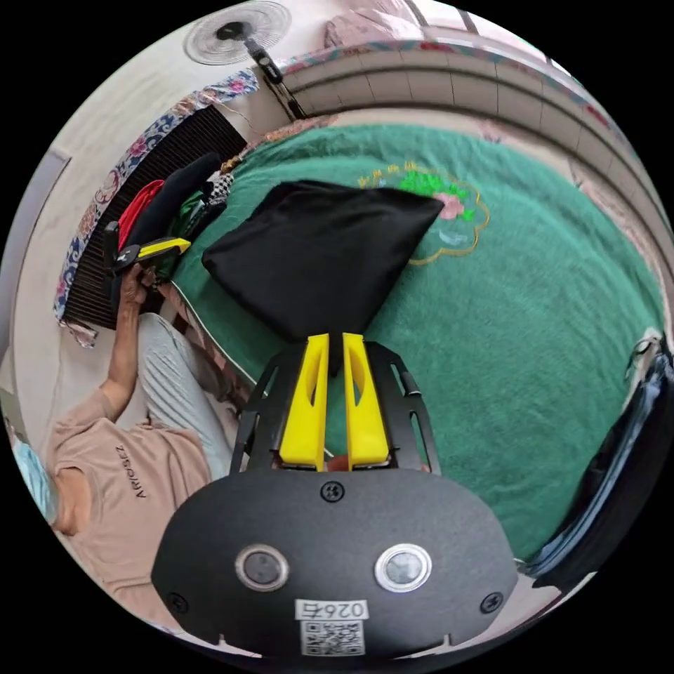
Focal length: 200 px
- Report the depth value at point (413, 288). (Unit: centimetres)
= 30.7
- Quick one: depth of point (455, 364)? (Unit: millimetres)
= 258
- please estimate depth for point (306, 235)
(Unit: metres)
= 0.352
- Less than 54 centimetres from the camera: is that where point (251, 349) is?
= yes
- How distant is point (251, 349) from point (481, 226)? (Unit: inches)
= 20.6
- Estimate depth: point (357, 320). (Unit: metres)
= 0.288
